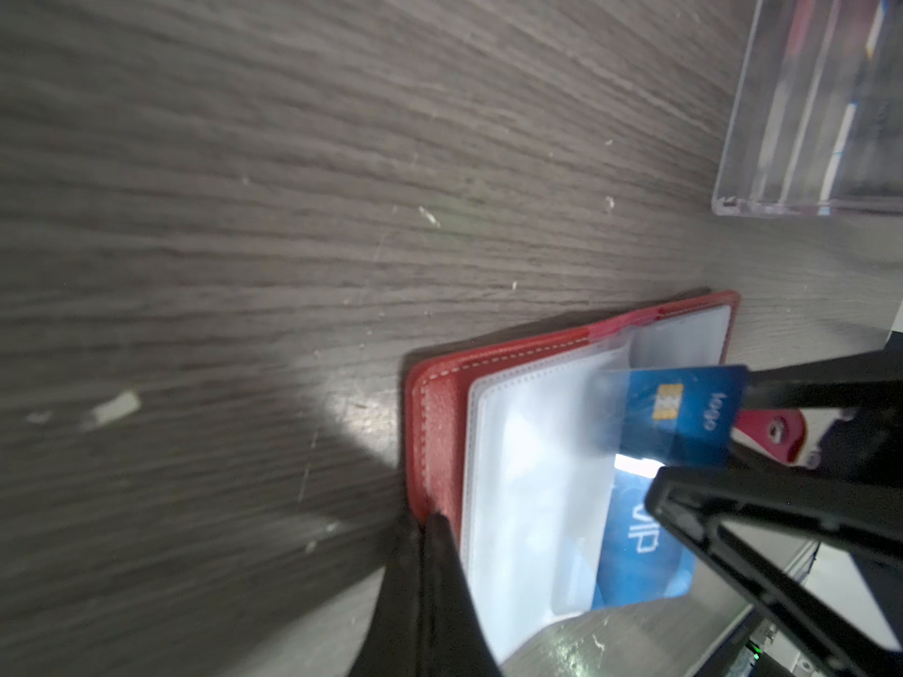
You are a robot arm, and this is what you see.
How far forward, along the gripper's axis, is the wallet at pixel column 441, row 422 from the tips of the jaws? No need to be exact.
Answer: 0.01 m.
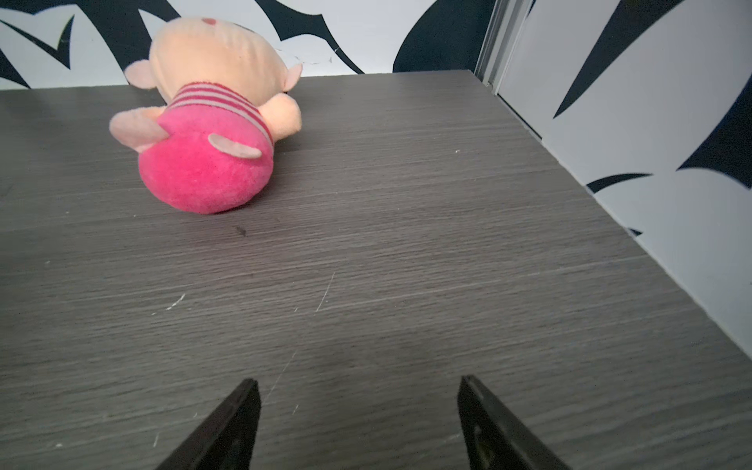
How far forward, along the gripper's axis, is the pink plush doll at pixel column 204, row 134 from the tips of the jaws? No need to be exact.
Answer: 0.11 m.
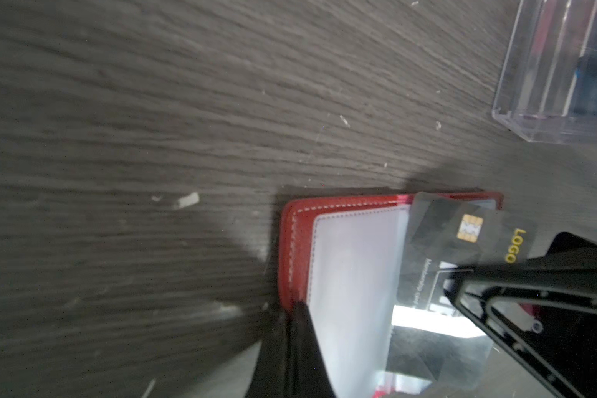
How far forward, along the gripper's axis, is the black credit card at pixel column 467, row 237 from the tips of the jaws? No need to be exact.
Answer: 0.03 m.
